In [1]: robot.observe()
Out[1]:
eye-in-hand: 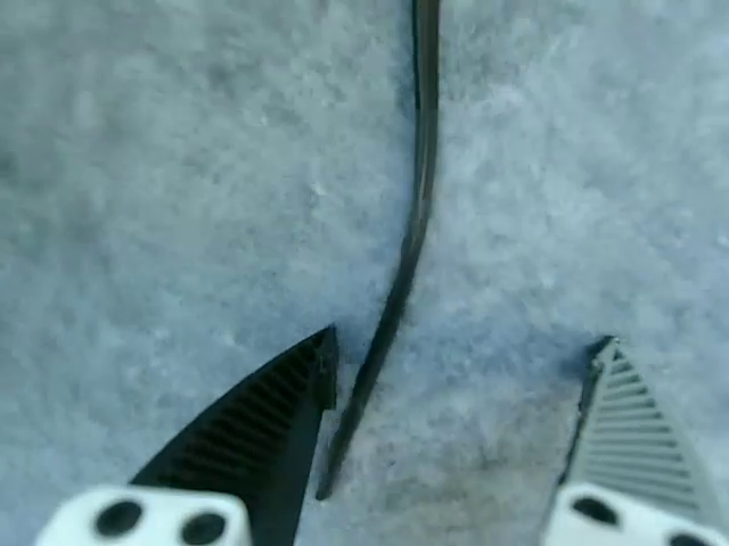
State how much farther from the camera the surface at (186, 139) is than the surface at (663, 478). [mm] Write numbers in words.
Twenty-three millimetres.
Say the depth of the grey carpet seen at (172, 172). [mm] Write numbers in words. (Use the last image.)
One hundred six millimetres.
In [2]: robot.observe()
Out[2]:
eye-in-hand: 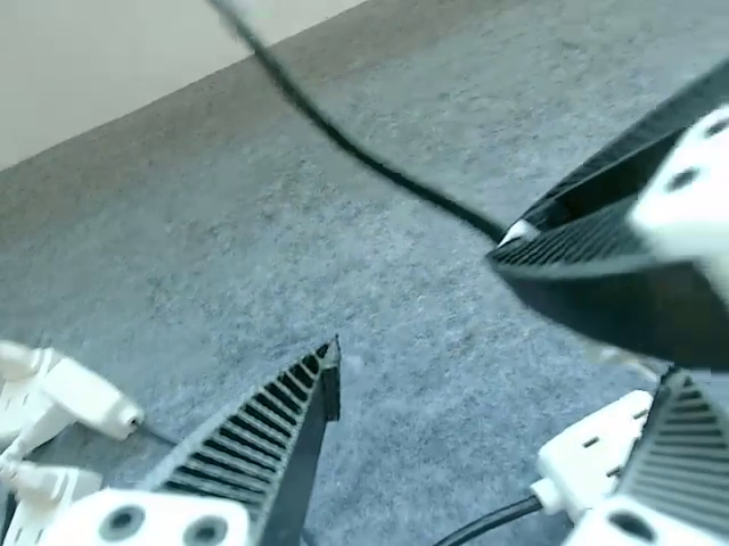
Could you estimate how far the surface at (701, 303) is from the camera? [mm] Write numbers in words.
Seventy millimetres.
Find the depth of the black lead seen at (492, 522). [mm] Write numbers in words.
One hundred ninety-seven millimetres.
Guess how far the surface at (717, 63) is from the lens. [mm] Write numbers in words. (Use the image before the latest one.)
Ninety-three millimetres.
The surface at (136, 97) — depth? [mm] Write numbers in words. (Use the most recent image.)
Four hundred forty-eight millimetres.
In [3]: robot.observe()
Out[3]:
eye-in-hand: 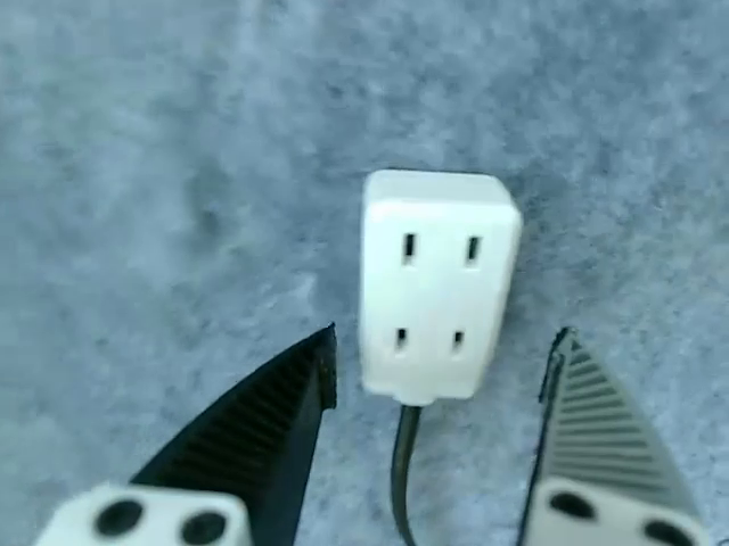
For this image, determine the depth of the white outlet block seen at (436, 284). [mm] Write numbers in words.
One hundred two millimetres.
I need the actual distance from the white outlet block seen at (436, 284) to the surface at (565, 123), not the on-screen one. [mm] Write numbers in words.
Forty-three millimetres.
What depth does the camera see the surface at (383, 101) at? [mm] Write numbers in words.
Ninety-nine millimetres.
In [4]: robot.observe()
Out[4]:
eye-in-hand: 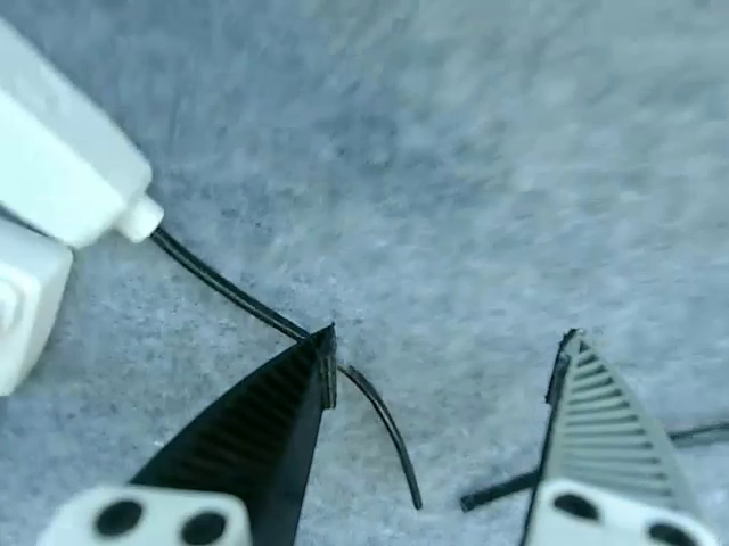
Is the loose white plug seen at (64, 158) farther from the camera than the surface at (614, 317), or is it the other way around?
The surface at (614, 317).
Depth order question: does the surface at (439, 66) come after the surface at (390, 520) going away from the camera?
No.
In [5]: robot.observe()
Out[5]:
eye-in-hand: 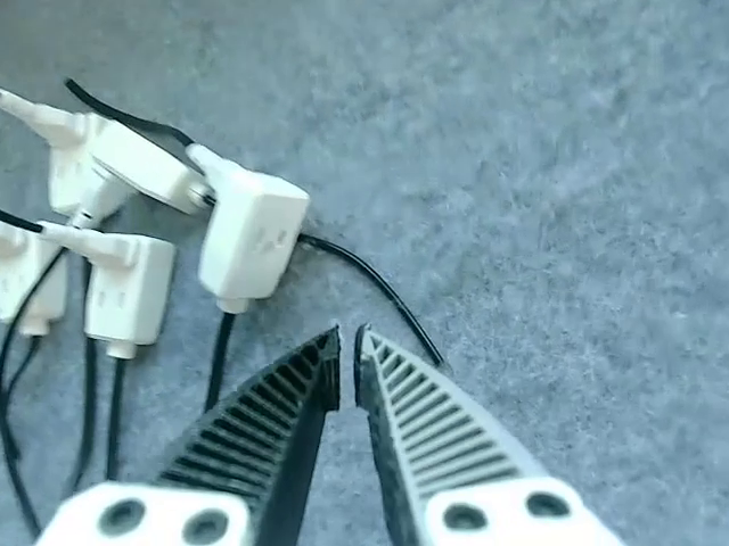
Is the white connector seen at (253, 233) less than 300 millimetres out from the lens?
Yes.
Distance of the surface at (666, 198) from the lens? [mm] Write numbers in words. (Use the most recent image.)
One hundred seventy-two millimetres.
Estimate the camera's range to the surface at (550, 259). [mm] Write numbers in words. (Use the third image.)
One hundred twenty-four millimetres.
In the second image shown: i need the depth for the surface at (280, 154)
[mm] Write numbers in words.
Three hundred fifty-nine millimetres.
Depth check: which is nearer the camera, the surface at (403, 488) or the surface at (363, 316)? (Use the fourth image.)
The surface at (363, 316).
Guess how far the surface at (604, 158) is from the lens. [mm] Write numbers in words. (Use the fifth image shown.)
One hundred eighty-one millimetres.
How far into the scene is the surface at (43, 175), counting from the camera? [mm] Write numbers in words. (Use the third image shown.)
One hundred millimetres.
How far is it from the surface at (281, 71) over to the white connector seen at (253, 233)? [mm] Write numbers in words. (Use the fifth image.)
Ninety-seven millimetres.
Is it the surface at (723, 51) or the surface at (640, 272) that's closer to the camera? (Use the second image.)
The surface at (640, 272).
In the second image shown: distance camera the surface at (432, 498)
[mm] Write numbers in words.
Two hundred ten millimetres.
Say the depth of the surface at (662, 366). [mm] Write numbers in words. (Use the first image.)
One hundred fifteen millimetres.
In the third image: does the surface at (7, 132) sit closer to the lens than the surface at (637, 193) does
Yes.
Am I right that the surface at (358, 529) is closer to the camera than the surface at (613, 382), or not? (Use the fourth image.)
No.
